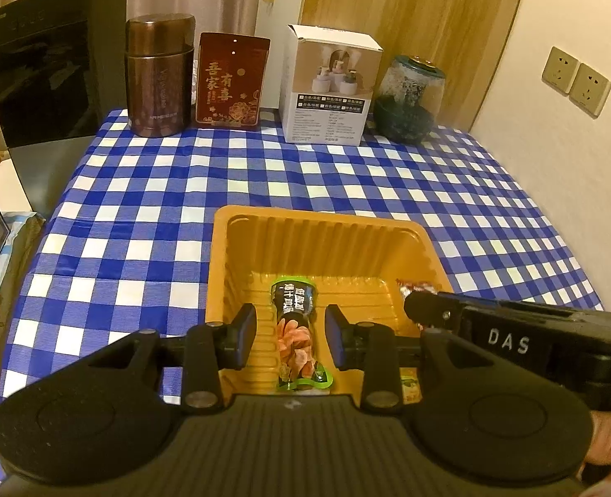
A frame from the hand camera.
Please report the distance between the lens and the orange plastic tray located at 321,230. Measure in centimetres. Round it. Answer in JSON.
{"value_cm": 30}
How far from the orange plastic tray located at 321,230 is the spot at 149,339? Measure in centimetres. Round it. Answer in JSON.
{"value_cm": 23}
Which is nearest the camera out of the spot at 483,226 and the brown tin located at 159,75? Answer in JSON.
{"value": "brown tin located at 159,75"}
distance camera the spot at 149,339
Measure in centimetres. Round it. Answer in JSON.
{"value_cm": 8}
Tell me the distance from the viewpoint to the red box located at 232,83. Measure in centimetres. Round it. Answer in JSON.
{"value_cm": 43}
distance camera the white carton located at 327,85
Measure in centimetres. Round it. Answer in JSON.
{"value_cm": 43}
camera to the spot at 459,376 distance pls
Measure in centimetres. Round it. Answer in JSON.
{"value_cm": 7}
